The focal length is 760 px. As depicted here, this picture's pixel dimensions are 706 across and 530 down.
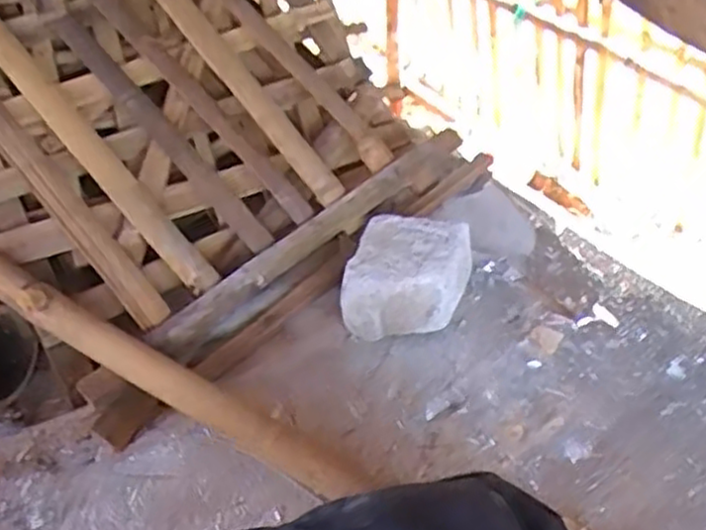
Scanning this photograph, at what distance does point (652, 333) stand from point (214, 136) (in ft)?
1.872

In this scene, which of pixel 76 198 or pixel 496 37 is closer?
pixel 76 198

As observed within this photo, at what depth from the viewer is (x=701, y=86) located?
1.536 m

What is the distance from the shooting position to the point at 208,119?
3.077 ft

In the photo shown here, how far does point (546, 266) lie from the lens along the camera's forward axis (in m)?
0.883

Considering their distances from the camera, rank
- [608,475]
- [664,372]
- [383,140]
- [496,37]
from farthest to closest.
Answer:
[496,37] → [383,140] → [664,372] → [608,475]

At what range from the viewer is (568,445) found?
69.5 centimetres

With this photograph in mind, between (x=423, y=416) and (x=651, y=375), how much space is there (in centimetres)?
23.4

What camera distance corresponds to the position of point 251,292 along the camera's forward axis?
2.720 ft

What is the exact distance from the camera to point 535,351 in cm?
78.5

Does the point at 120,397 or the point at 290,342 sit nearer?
the point at 120,397

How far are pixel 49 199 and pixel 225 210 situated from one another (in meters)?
0.187

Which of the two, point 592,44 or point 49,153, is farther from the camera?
point 592,44

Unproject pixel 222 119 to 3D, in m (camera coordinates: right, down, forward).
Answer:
(-0.160, -0.179, 0.951)

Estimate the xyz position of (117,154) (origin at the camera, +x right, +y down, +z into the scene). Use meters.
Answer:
(-0.275, -0.130, 0.913)

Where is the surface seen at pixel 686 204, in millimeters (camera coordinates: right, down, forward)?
(785, -142, 1734)

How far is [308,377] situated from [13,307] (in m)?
0.290

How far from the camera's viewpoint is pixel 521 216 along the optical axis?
3.152ft

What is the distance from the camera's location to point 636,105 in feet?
5.681

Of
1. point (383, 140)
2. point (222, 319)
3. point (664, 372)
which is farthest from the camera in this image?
point (383, 140)

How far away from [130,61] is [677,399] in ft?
2.388

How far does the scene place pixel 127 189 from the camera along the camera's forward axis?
0.874 meters

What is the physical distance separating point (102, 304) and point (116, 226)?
0.283 feet
